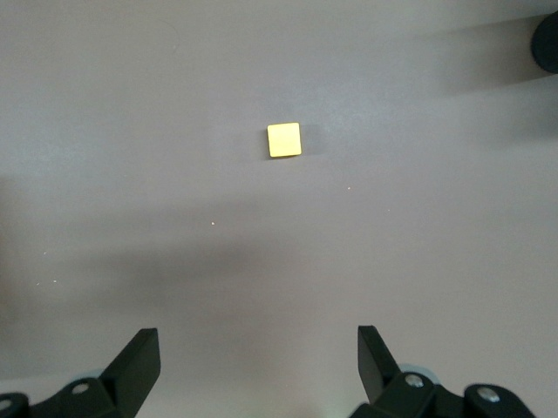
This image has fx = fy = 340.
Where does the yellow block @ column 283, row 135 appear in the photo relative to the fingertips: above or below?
The yellow block @ column 283, row 135 appears above the fingertips in the photo.

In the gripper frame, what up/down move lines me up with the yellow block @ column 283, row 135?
Move 5.2 in up.

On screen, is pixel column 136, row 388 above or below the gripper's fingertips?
In the picture, pixel column 136, row 388 is below the gripper's fingertips.

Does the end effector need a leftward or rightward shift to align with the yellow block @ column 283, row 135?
Hmm, right.

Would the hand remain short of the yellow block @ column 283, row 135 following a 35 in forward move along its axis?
no

